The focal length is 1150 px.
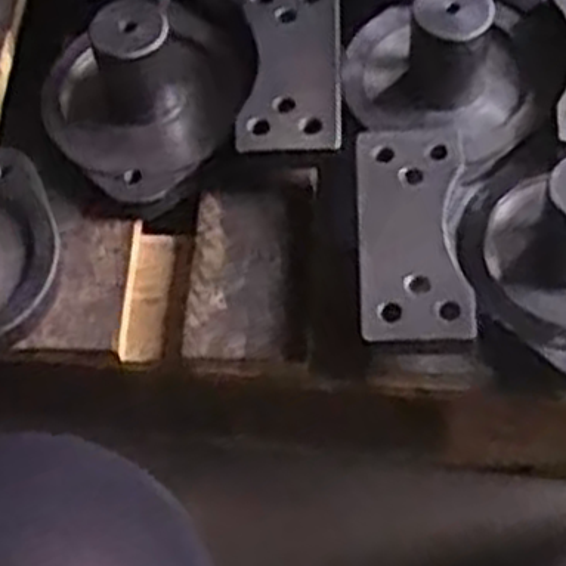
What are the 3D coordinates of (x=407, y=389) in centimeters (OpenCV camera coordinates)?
(7.4, 6.4, 68.5)

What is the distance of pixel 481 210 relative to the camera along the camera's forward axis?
0.705 metres

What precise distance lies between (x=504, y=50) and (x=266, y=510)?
34.5 cm

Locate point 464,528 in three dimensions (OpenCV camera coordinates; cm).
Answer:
(12.1, 16.4, 76.1)

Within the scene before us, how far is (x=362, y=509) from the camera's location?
2.542 ft

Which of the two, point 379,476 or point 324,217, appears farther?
point 379,476

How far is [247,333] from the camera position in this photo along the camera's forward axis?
68.6cm

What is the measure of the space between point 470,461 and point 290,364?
153 millimetres

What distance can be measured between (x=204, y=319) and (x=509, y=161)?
0.215m

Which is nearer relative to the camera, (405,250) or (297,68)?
(405,250)

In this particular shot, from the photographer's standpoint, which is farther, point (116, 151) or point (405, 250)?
point (116, 151)

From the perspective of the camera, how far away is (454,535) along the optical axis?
0.761 meters

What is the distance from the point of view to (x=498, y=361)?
66.5 centimetres

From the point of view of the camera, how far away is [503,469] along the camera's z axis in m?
0.768

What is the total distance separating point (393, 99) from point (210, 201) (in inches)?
5.43

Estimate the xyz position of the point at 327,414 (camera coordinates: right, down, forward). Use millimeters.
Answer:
(31, 91, 787)

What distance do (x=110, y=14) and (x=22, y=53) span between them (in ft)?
0.373

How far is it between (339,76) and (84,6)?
0.637ft

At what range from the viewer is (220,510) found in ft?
2.553

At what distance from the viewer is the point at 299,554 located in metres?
0.767

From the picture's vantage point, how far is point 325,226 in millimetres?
696
